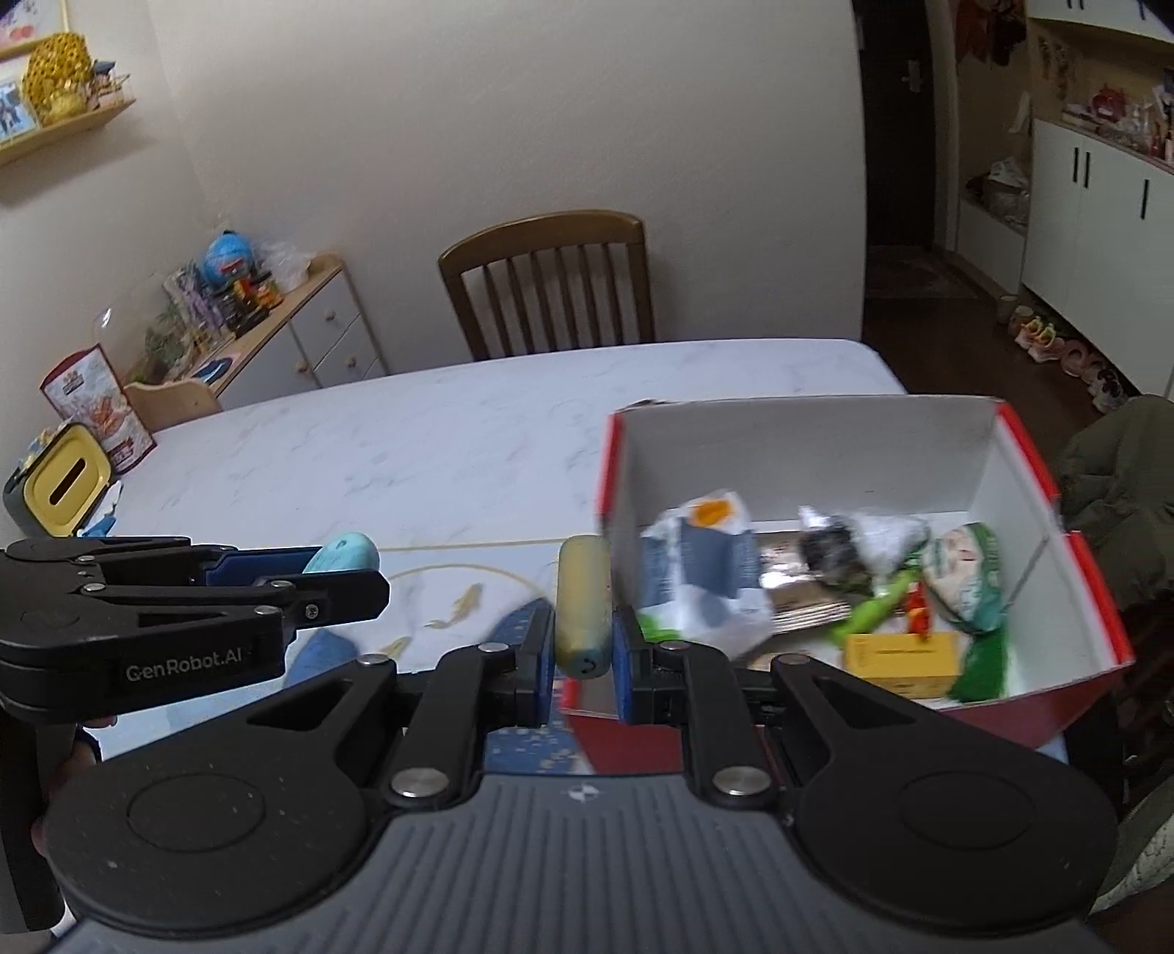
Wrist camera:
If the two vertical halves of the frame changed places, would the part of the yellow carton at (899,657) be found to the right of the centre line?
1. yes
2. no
2

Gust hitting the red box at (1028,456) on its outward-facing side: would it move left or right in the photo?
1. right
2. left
2

